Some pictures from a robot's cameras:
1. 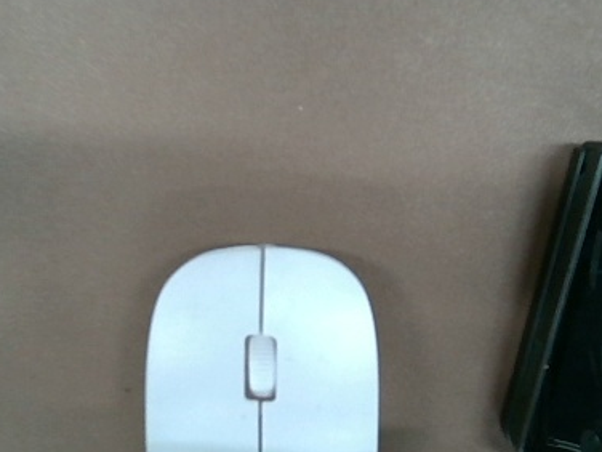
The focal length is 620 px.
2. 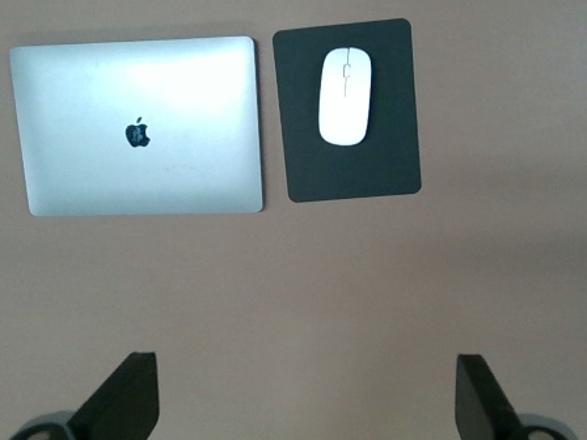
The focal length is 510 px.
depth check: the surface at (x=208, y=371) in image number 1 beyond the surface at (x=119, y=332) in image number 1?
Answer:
no
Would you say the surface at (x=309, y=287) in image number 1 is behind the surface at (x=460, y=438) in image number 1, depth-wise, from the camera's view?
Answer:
no
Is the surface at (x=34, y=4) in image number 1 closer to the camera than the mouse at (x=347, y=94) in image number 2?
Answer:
yes
